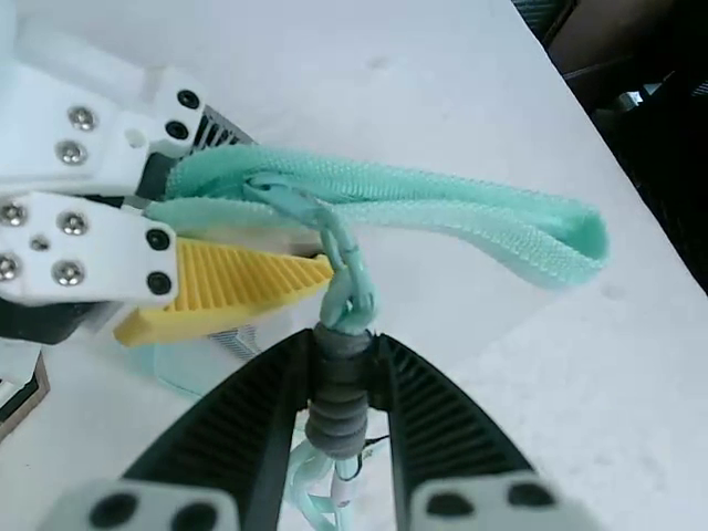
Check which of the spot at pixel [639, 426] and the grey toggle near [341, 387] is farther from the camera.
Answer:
the spot at pixel [639, 426]
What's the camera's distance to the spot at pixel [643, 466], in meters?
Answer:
0.39 m
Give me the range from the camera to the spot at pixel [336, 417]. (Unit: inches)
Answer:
5 in
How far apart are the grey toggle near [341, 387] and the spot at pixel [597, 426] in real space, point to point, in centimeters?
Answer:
33 cm
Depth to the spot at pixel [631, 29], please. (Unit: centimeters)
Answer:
130 cm
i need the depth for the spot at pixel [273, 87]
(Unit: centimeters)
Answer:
39 cm
